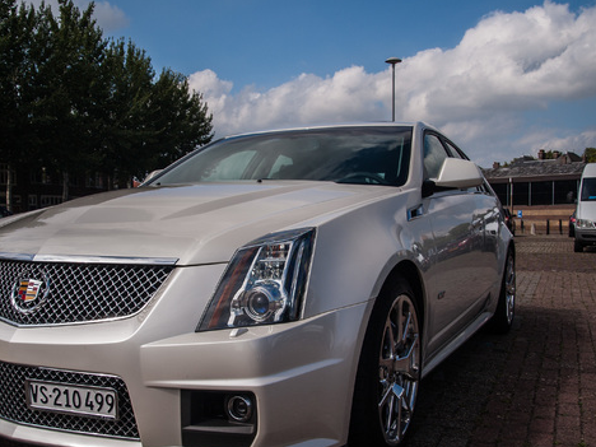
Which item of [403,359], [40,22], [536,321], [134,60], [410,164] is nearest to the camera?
[403,359]

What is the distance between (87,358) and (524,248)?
724 inches

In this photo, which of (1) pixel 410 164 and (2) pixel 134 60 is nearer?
(1) pixel 410 164

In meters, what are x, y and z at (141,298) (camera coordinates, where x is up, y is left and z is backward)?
(-0.27, 0.56, -2.17)

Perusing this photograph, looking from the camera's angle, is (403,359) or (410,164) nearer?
(403,359)

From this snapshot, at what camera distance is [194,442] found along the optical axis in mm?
2088

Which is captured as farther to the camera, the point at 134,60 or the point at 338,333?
the point at 134,60

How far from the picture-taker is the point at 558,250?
1825cm

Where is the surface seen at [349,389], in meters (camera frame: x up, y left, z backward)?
(-0.63, -0.19, -2.33)

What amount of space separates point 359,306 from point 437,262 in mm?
1062

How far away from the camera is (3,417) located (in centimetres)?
234

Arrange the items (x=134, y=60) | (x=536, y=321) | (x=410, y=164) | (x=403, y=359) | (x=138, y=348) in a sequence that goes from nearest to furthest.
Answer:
(x=138, y=348) → (x=403, y=359) → (x=410, y=164) → (x=536, y=321) → (x=134, y=60)

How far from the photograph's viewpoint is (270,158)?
397 centimetres

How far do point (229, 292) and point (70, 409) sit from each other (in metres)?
0.73

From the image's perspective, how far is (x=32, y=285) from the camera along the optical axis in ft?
7.65

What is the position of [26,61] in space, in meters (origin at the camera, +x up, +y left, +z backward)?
(8.12, 13.65, -30.37)

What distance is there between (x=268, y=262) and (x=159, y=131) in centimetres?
3974

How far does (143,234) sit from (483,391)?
2.50 m

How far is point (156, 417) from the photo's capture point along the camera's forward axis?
6.83ft

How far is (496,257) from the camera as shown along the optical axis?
16.4ft

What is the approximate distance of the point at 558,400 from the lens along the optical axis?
370cm

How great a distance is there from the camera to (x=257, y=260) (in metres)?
2.24

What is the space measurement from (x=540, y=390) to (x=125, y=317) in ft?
9.31
